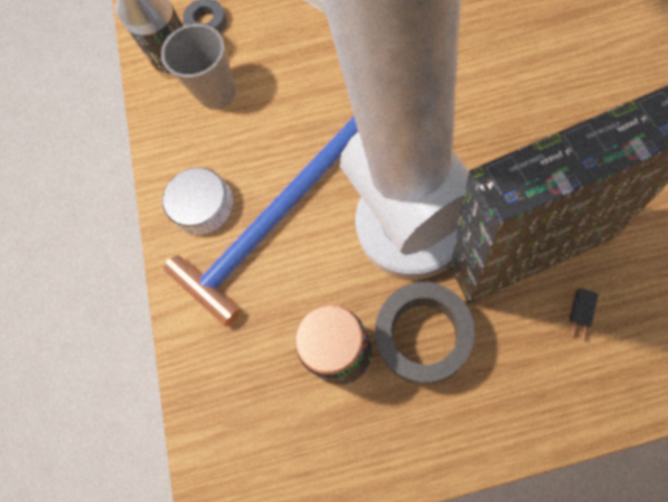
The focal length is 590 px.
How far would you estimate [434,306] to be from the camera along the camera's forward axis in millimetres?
719

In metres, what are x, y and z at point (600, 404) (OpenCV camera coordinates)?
(0.305, 0.176, 0.666)

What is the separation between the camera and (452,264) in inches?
27.94

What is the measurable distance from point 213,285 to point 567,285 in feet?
1.43

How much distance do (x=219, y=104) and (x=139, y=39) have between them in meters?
0.13

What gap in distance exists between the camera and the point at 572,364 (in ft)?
2.24

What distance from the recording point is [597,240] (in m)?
0.68

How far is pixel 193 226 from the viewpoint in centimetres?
76.5

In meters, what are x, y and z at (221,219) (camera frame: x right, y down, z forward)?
(-0.145, -0.041, 0.781)

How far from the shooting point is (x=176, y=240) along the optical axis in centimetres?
79.8

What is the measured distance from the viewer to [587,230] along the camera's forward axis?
0.61 meters

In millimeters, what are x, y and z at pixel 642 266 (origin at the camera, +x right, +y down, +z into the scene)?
(381, 19, 705)

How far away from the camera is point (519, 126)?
0.78 meters

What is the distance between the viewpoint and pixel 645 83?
77.8 cm
